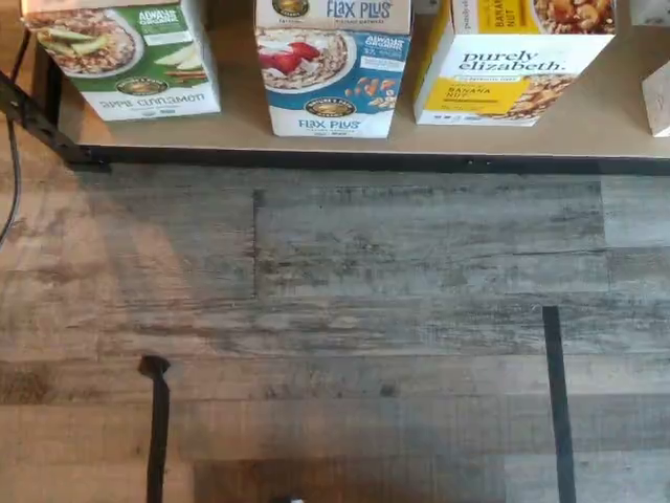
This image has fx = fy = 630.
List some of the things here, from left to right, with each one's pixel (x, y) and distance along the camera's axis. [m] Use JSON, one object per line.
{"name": "white box", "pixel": [128, 59], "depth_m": 0.556}
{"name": "blue cereal box", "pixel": [330, 68], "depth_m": 0.548}
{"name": "yellow and white box", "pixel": [487, 62], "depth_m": 0.545}

